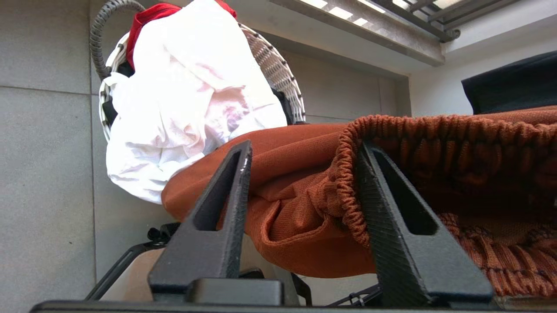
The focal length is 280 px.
Is the surface at [168, 169] out past 20 centimetres from the camera? Answer yes or no.
Answer:
Yes.
Tell me how far into the scene the surface at [225, 27] sits, measured from the camera. A rough figure will do.
Answer:
47 centimetres.
Which lies at a shorter distance from the camera: the surface at [313, 117] or the surface at [236, 97]?
Answer:
The surface at [236, 97].
